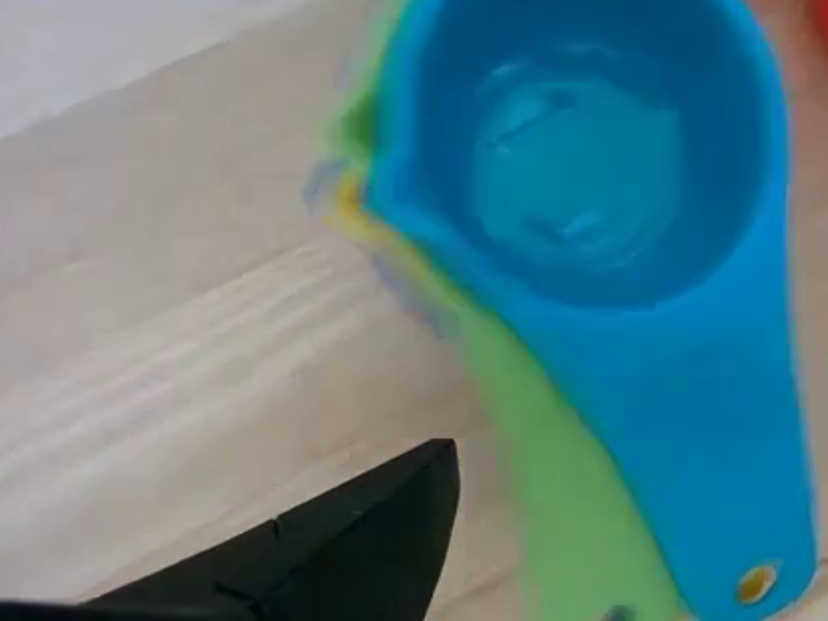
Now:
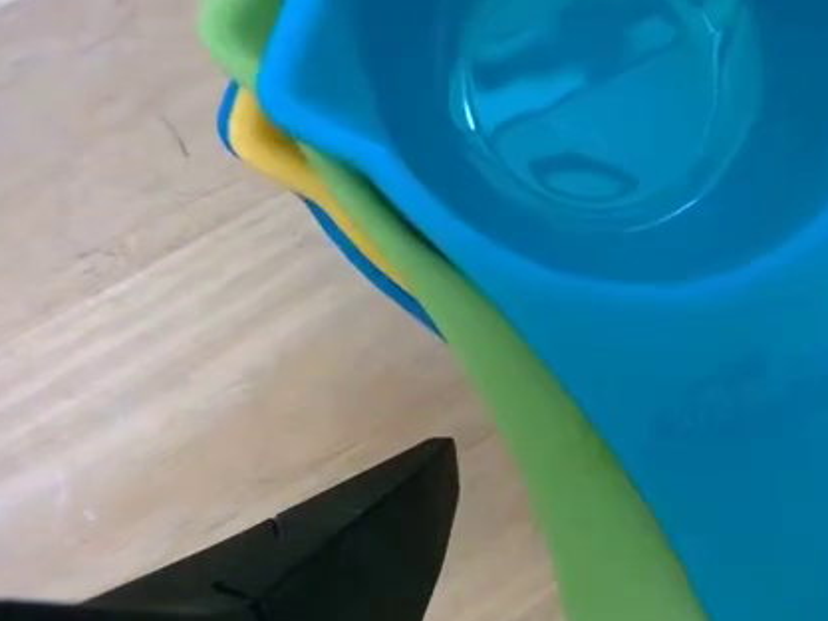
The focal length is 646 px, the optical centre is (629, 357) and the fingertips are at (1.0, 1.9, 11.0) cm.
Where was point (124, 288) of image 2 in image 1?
[200, 303]
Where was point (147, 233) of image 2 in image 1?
[221, 261]
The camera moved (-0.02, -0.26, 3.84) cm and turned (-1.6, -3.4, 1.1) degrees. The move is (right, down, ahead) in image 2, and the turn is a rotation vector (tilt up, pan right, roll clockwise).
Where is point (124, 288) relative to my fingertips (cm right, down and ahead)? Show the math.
Same point in image 1: (200, 303)
Lens distortion: small
Corrected for the turn = (200, 303) rotated by (1.6, 3.4, -1.1) degrees = (251, 295)
Shift in x = 251 - 124 = 127 px
Pixels from centre = 251 - 629 = -378 px
Depth = (focal length * move right - pixels from centre * move ahead) / shift = (646 * (-0.02) - (-378) * 3.84) / 127 = (-12.92 - (-1451.52)) / 127 = 1438.6 / 127 = 11.3 cm
Right of the camera ≈ -9.0 cm
Down from the camera ≈ -1.2 cm
From the fingertips = (right, down, depth) - fingertips = (-9.0, -1.2, 11.3) - (1.0, 1.9, 11.0) = (-10.0, -3.1, 0.3) cm
Is that point where the fingertips would close? no
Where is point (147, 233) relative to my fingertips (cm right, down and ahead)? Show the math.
Same point in image 1: (221, 261)
Lens distortion: small
Corrected for the turn = (221, 261) rotated by (1.6, 3.4, -1.1) degrees = (269, 253)
Shift in x = 269 - 147 = 122 px
Pixels from centre = 269 - 629 = -360 px
Depth = (focal length * move right - pixels from centre * move ahead) / shift = (646 * (-0.02) - (-360) * 3.84) / 122 = (-12.92 - (-1382.4)) / 122 = 1369.48 / 122 = 11.2 cm
Right of the camera ≈ -8.5 cm
Down from the camera ≈ -2.2 cm
From the fingertips = (right, down, depth) - fingertips = (-8.5, -2.2, 11.2) - (1.0, 1.9, 11.0) = (-9.5, -4.1, 0.2) cm
Is that point where the fingertips would close? no
